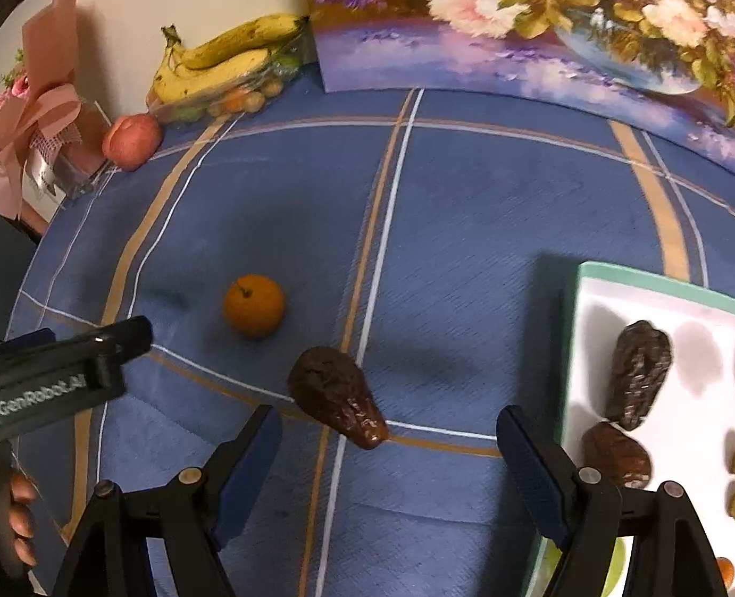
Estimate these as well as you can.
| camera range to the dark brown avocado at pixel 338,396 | 139 mm |
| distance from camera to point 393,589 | 114 mm |
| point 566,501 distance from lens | 56 mm |
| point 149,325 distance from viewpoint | 141 mm |
